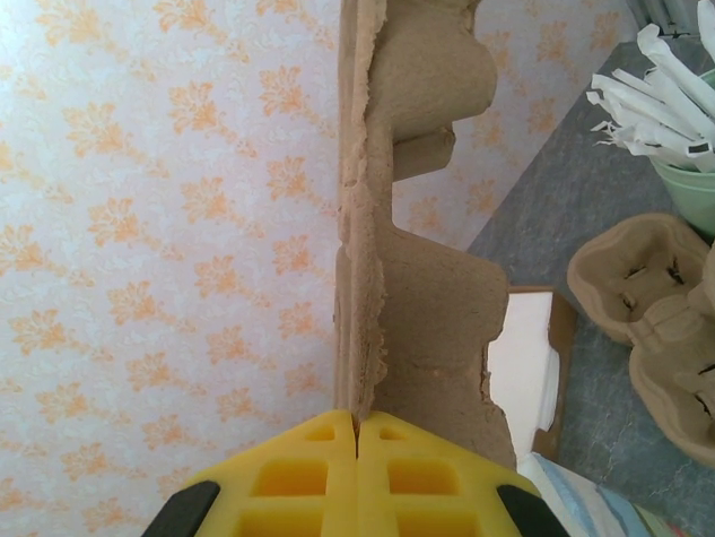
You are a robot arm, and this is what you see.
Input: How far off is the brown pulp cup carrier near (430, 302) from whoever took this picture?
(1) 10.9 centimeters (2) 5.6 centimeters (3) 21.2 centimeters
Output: (1) 10.9 centimeters
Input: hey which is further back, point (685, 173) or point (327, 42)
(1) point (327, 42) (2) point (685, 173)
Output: (1) point (327, 42)
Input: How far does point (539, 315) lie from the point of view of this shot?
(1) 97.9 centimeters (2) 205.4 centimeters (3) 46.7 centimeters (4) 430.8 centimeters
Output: (3) 46.7 centimeters
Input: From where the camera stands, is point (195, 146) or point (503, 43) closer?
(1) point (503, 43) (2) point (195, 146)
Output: (2) point (195, 146)
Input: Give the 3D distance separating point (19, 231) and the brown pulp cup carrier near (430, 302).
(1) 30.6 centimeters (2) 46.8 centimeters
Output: (2) 46.8 centimeters
